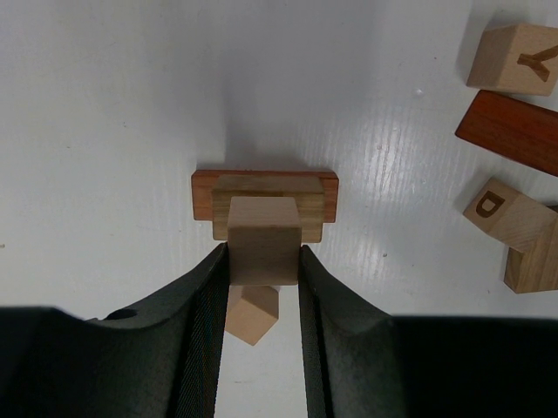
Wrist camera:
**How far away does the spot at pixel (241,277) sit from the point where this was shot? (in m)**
Maybe 0.145 m.

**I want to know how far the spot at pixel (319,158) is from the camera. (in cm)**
The spot at pixel (319,158) sits about 21.4 cm away.

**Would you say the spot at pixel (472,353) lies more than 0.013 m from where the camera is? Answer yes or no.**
Yes.

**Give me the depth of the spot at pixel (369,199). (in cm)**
Roughly 22.4 cm from the viewpoint.

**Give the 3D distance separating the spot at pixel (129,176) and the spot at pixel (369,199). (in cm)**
15.6 cm or so.

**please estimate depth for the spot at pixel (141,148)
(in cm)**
21.1 cm from the camera.

